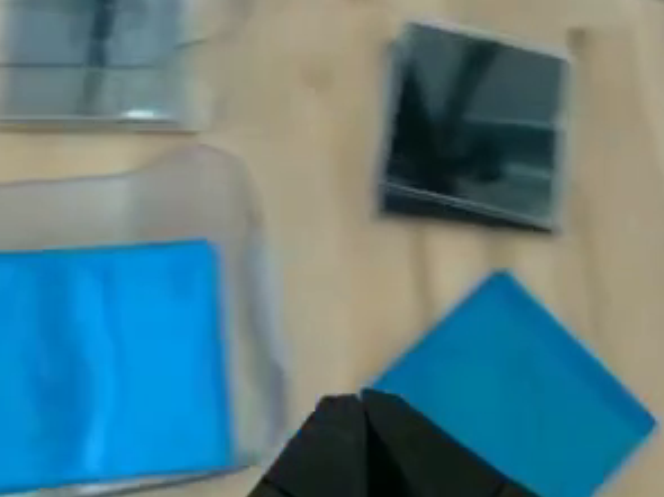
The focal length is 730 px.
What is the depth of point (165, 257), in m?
0.451
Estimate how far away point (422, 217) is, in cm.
49.2
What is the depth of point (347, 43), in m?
0.541
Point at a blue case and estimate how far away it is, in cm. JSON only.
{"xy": [500, 376], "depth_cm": 45.3}
